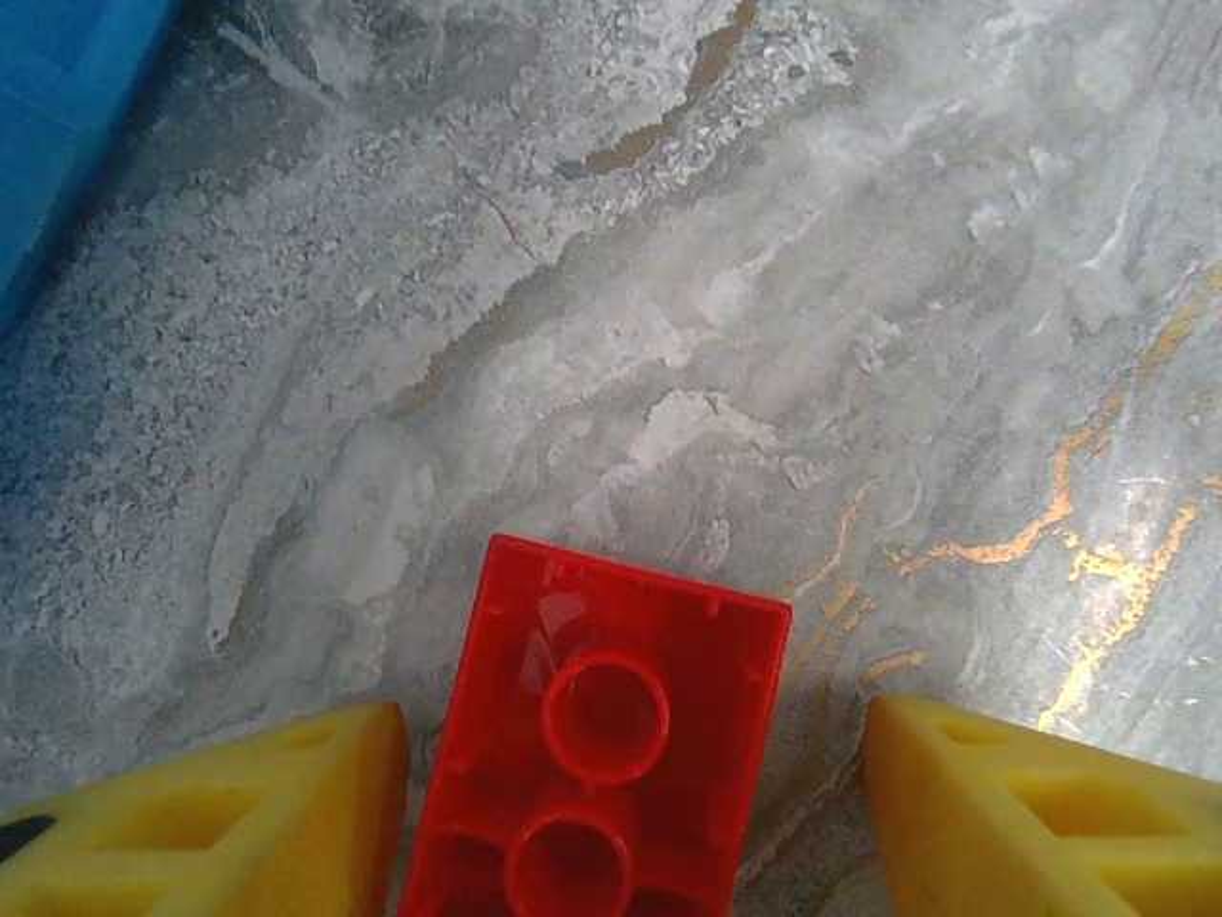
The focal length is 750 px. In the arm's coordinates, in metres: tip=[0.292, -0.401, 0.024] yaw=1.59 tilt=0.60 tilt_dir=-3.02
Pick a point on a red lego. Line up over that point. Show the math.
Red lego: at (596, 768)
Where the gripper would land: (630, 741)
Offset right in the image ≈ -0.002 m
Offset up in the image ≈ 0.001 m
Image right, in the arm's axes = (cos(yaw), sin(yaw)) = (cos(1.59), sin(1.59)) = (-0.019, 1.000)
Image up, in the arm's axes = (-sin(yaw), cos(yaw)) = (-1.000, -0.019)
Move = offset right × image right + offset up × image up = -0.002 × (-0.019, 1.000) + 0.001 × (-1.000, -0.019) = (-0.001, -0.002) m
Goal = tip + move = (0.292, -0.401) + (-0.001, -0.002) = (0.291, -0.403) m
Distance to move = √((-0.001)² + (-0.002)²) = 0.002 m
Lined up before moving (within 0.02 m)? 0.002 < 0.02, so yes
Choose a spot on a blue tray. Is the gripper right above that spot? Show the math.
Blue tray: at (73, 56)
Where the gripper would land: (630, 741)
Offset right in the image ≈ -0.058 m
Offset up in the image ≈ 0.075 m
Image right, in the arm's axes = (cos(yaw), sin(yaw)) = (cos(1.59), sin(1.59)) = (-0.019, 1.000)
Image up, in the arm's axes = (-sin(yaw), cos(yaw)) = (-1.000, -0.019)
Move = offset right × image right + offset up × image up = -0.058 × (-0.019, 1.000) + 0.075 × (-1.000, -0.019) = (-0.074, -0.059) m
Goal = tip + move = (0.292, -0.401) + (-0.074, -0.059) = (0.218, -0.460) m
Distance to move = √((-0.074)² + (-0.059)²) = 0.095 m
Lined up (within 0.02 m)? 0.095 ≥ 0.02, so no
